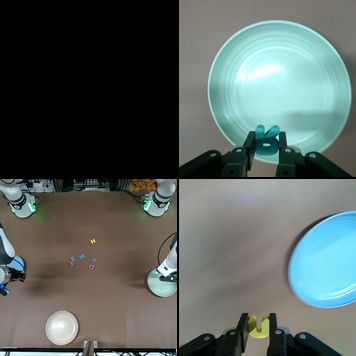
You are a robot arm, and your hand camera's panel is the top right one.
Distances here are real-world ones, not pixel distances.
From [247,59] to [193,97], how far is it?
0.416 ft

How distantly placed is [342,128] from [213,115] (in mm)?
184

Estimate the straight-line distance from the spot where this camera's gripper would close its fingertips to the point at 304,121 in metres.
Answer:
0.07

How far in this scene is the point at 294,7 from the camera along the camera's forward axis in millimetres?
196

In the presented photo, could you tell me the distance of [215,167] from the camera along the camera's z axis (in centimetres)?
10.7

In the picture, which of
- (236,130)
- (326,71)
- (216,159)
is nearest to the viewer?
(216,159)

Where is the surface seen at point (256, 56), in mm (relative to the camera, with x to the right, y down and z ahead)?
(-16, -47, 214)

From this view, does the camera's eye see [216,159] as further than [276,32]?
No

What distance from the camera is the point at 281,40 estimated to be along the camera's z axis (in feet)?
0.64

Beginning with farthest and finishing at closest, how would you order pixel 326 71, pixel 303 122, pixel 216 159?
pixel 303 122
pixel 326 71
pixel 216 159

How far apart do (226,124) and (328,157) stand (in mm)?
169

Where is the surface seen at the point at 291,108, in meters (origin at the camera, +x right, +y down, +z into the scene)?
(0.036, 0.031, 0.213)

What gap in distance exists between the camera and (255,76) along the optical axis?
220 millimetres

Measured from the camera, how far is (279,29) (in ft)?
0.61

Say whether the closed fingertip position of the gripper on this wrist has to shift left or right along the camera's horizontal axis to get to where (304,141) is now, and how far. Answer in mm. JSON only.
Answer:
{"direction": "right", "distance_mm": 56}

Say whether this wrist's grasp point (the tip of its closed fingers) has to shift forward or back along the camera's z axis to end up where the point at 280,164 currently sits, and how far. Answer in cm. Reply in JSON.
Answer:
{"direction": "back", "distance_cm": 6.8}

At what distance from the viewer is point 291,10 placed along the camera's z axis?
197mm

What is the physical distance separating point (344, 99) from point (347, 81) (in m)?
0.02

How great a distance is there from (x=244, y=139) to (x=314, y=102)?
127mm

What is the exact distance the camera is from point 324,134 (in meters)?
0.19

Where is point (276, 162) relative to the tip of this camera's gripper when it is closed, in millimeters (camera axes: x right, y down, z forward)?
(13, 45, 45)

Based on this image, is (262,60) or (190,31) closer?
(262,60)

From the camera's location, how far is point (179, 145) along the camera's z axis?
0.948 ft

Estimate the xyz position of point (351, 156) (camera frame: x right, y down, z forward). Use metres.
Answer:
(0.127, 0.103, 0.206)

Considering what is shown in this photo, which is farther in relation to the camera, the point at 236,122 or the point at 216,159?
the point at 236,122

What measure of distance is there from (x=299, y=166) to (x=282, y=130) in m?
0.12

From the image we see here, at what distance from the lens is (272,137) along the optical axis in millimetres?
144
